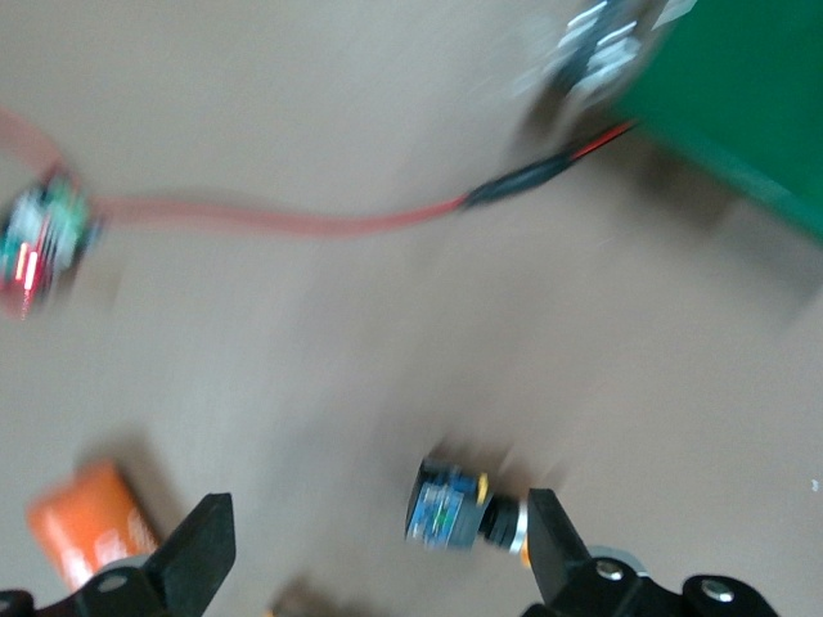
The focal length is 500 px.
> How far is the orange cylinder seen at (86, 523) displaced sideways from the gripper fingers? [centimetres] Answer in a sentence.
The left/right displacement of the orange cylinder seen at (86, 523) relative to the tool tip is 16.7 centimetres left.
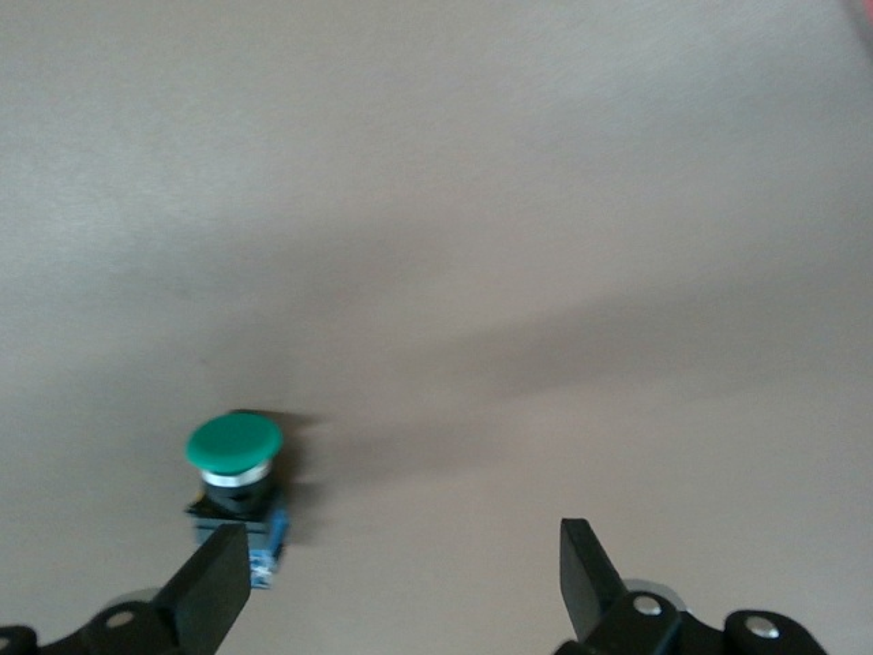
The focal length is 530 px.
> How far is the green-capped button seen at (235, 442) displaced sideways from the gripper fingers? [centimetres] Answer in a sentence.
The left/right displacement of the green-capped button seen at (235, 442) relative to the tool tip is 7.8 centimetres left.
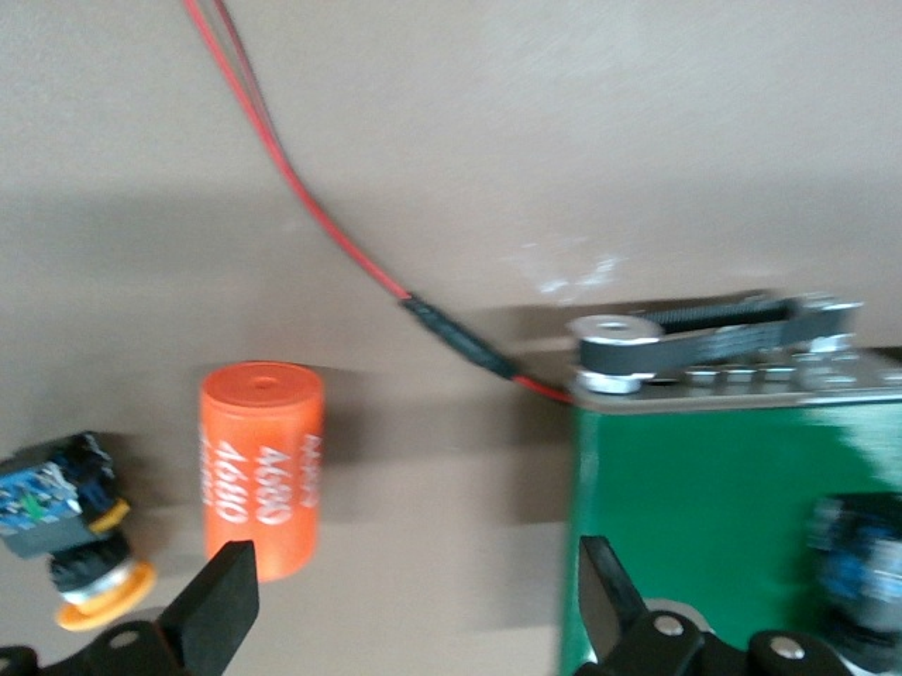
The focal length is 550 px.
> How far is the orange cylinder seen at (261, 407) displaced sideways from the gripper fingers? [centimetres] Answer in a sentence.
The left/right displacement of the orange cylinder seen at (261, 407) relative to the tool tip is 6.2 centimetres left.
